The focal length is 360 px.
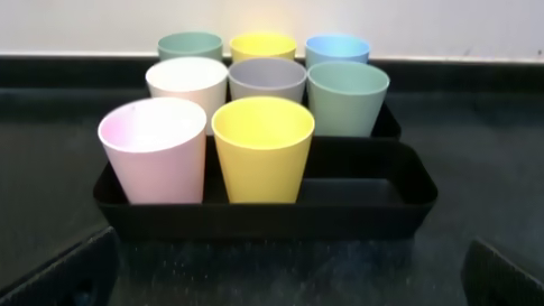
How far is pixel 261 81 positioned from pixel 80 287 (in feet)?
0.984

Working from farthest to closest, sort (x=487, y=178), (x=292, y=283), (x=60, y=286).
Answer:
(x=487, y=178), (x=292, y=283), (x=60, y=286)

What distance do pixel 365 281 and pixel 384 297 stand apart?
16 mm

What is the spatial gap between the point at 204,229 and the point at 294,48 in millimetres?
222

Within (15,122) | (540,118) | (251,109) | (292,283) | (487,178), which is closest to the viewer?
(292,283)

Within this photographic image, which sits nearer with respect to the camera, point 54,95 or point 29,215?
point 29,215

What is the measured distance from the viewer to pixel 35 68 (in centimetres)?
46.6

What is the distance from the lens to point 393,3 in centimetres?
43.9

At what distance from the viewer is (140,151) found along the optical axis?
0.229m

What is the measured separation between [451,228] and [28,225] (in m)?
0.346

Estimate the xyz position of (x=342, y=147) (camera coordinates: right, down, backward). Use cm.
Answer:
(6.3, -0.5, -32.4)

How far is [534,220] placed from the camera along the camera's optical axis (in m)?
0.314

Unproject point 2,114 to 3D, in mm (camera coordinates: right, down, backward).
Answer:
(-324, -46, -432)

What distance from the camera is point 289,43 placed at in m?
0.415

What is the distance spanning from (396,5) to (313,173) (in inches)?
9.92

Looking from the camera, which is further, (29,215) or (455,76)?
(455,76)

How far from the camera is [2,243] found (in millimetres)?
278

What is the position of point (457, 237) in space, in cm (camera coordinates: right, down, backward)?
(15.0, 6.8, -29.5)

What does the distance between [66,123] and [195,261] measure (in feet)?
0.857

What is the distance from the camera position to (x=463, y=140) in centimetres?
41.4

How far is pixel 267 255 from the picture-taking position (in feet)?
0.907

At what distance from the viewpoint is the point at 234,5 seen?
1.431ft

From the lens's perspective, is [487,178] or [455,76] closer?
[487,178]
